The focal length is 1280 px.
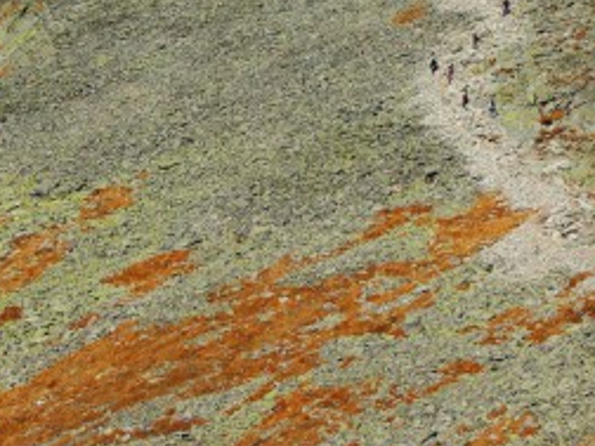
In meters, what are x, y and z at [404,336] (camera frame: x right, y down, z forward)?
(4.21, 4.42, 50.32)

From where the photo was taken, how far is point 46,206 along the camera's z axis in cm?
7174

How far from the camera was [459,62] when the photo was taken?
73576 millimetres

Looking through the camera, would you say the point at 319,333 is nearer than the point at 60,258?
Yes

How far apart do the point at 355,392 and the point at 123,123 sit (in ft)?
116

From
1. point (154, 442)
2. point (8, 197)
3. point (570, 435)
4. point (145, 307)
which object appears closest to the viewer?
point (570, 435)

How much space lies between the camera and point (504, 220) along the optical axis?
57.5 m

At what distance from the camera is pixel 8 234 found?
70.0 m

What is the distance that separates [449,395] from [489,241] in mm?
12431

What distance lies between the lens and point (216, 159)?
7112 cm

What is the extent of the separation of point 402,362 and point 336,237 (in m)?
13.5

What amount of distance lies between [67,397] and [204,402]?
7006 millimetres

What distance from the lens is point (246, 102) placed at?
76.0 meters

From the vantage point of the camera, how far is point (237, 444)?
46.0m

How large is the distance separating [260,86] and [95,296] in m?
20.8

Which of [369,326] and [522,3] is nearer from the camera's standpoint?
[369,326]

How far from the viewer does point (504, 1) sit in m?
78.9

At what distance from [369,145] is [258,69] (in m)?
14.1

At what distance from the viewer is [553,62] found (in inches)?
2717

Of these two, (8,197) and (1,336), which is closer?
(1,336)

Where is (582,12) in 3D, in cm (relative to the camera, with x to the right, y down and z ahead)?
(1660, -1225, 7379)

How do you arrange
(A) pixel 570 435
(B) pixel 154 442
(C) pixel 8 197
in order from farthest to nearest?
(C) pixel 8 197, (B) pixel 154 442, (A) pixel 570 435

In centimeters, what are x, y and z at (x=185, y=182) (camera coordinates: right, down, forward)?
(-612, -221, 6997)
